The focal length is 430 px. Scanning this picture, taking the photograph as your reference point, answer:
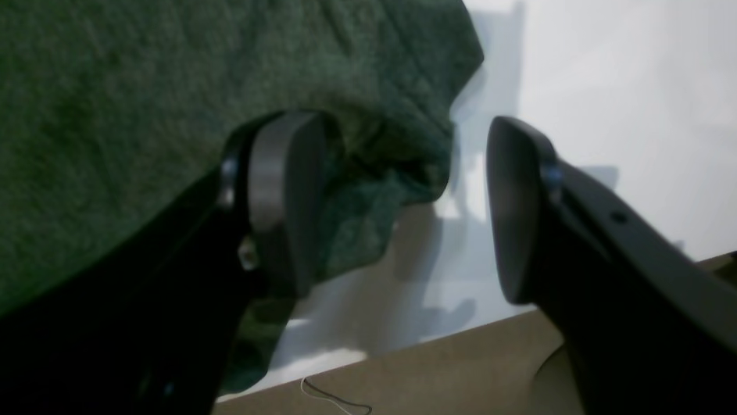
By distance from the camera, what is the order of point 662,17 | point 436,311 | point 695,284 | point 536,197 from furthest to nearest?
1. point 436,311
2. point 662,17
3. point 536,197
4. point 695,284

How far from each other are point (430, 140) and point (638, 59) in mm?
68

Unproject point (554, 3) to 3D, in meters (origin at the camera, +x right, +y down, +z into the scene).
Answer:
(0.050, -0.055, 0.109)

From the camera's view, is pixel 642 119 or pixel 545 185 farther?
pixel 642 119

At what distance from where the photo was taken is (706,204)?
0.146 metres

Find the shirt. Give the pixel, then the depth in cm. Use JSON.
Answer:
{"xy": [384, 166], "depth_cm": 12.1}

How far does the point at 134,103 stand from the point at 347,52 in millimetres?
58

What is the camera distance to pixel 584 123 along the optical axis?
127 millimetres

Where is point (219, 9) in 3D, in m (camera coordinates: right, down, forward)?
(-0.036, -0.049, 0.106)

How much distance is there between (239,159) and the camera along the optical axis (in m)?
0.084

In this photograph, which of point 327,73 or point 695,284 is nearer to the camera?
point 695,284

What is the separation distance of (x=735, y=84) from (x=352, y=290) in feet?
0.467

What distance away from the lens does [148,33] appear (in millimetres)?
109

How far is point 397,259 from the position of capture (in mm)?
152

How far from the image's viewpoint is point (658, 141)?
0.433 feet

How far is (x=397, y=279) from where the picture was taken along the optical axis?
15.6 centimetres

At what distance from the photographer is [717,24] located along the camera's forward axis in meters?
0.113
